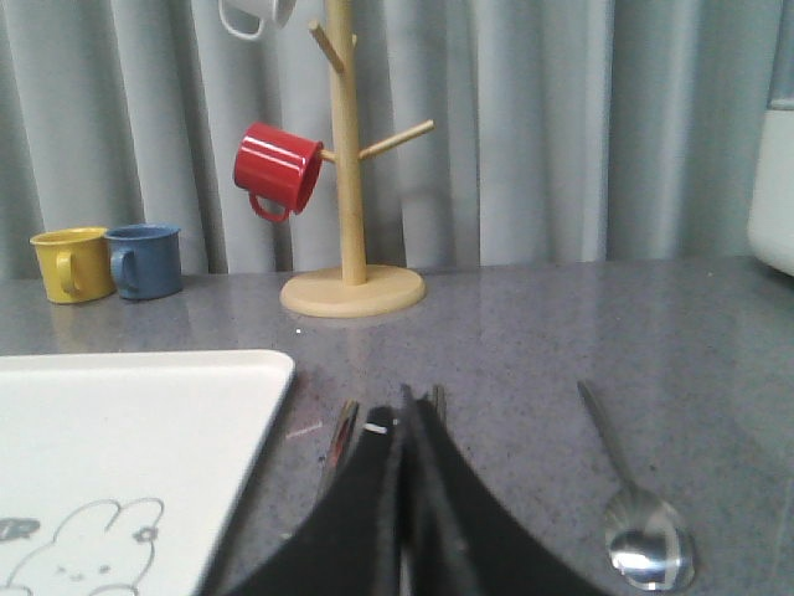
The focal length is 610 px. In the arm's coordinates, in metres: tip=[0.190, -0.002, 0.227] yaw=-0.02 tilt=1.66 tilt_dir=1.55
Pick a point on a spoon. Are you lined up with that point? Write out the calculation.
Spoon: at (649, 540)
Going straight down, the gripper lands: below the image
Error right in the image ~ 0.095 m
Error up in the image ~ 0.128 m
Image right, in the arm's axes = (cos(yaw), sin(yaw)) = (cos(-0.02), sin(-0.02)) = (1.000, -0.020)
Image up, in the arm's axes = (-sin(yaw), cos(yaw)) = (0.020, 1.000)
Move = error right * image right + error up * image up = 0.095 * (1.000, -0.020) + 0.128 * (0.020, 1.000) = (0.098, 0.126) m
Target = tip + move = (0.190, -0.002) + (0.098, 0.126) = (0.288, 0.124) m
Length of the move = sqrt(0.098**2 + 0.126**2) = 0.160 m
Lined up (within 0.02 m)? 0.160 >= 0.02, so no
